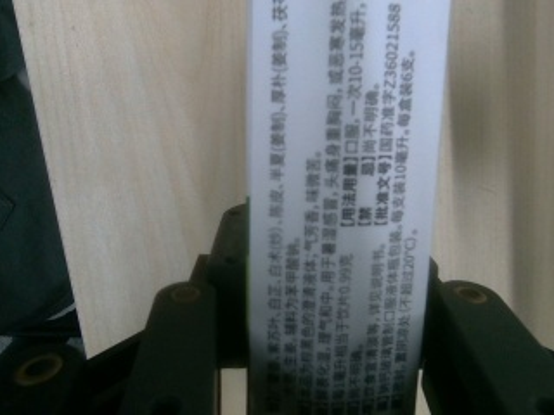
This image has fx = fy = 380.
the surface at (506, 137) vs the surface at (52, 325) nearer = surface at (506, 137)
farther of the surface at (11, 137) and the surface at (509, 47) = surface at (11, 137)
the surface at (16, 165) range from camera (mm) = 219
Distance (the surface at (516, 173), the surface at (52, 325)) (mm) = 374
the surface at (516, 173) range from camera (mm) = 152
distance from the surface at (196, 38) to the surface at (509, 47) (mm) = 118
